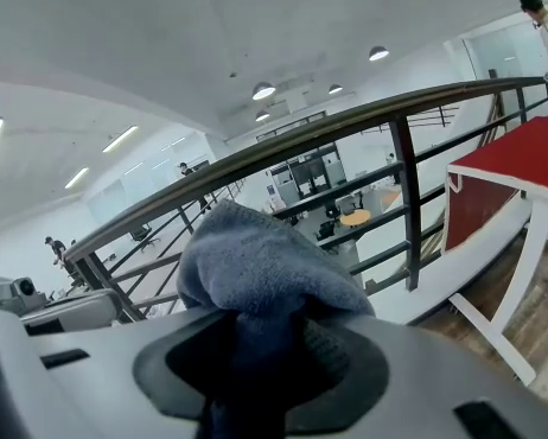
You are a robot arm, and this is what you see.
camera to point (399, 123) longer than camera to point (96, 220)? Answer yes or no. No.
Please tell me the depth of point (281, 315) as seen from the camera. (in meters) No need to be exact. Relative to the camera, point (281, 315) sits at a depth of 0.1 metres.
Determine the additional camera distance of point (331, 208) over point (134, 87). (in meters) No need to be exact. The difference in camera distance, point (331, 208) minus point (134, 87), is 6.1 metres.
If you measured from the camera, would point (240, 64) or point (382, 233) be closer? Between point (240, 64) and point (382, 233), the one more in the foreground is point (382, 233).
